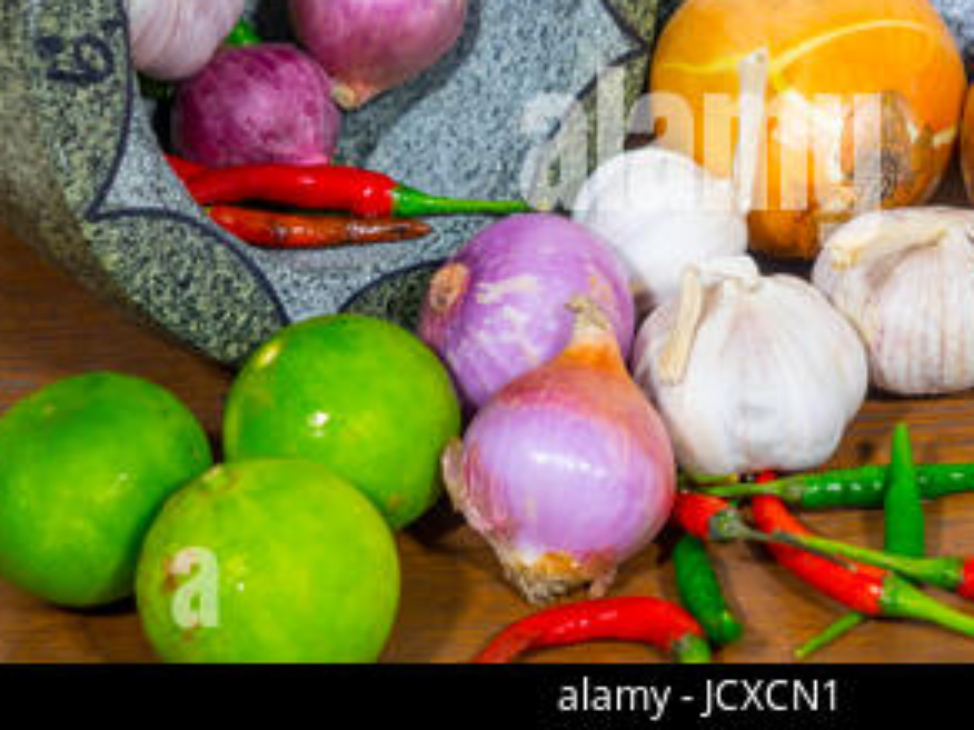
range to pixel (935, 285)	514 mm.
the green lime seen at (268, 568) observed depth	427 mm.
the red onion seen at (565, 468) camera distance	455 mm.
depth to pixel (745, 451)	489 mm.
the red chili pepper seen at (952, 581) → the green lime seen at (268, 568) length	117 mm.
